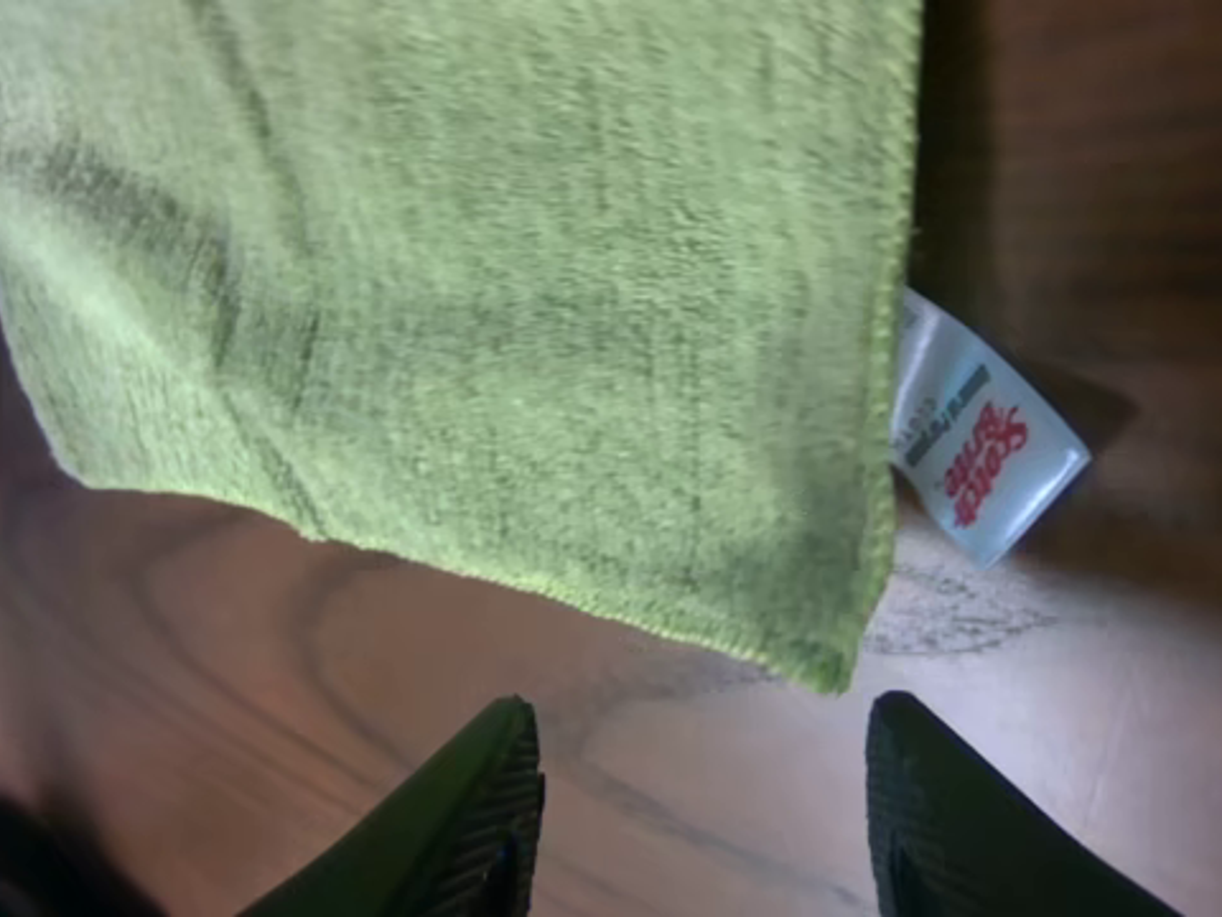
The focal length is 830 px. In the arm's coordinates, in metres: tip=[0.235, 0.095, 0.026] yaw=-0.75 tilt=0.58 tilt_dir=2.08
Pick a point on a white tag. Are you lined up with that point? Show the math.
White tag: at (991, 454)
Going straight down, the gripper lands at: (804, 651)
Error right in the picture ≈ 0.022 m
Error up in the picture ≈ 0.031 m
Picture right, in the arm's axes = (cos(yaw), sin(yaw)) = (cos(-0.75), sin(-0.75)) = (0.732, -0.682)
Picture up, in the arm's axes = (-sin(yaw), cos(yaw)) = (0.682, 0.732)
Move = error right * picture right + error up * picture up = 0.022 * (0.732, -0.682) + 0.031 * (0.682, 0.732) = (0.037, 0.008) m
Target = tip + move = (0.235, 0.095) + (0.037, 0.008) = (0.272, 0.103) m
Distance to move = sqrt(0.037^2 + 0.008^2) = 0.038 m
Lined up (within 0.02 m)? 0.038 >= 0.02, so no
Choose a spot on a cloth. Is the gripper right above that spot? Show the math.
Cloth: at (441, 258)
Going straight down, the gripper lands at: (804, 651)
Error right in the picture ≈ -0.077 m
Error up in the picture ≈ 0.054 m
Picture right, in the arm's axes = (cos(yaw), sin(yaw)) = (cos(-0.75), sin(-0.75)) = (0.732, -0.682)
Picture up, in the arm's axes = (-sin(yaw), cos(yaw)) = (0.682, 0.732)
Move = error right * picture right + error up * picture up = -0.077 * (0.732, -0.682) + 0.054 * (0.682, 0.732) = (-0.020, 0.092) m
Target = tip + move = (0.235, 0.095) + (-0.020, 0.092) = (0.215, 0.187) m
Distance to move = sqrt((-0.020)^2 + 0.092^2) = 0.094 m
Lined up (within 0.02 m)? 0.094 >= 0.02, so no
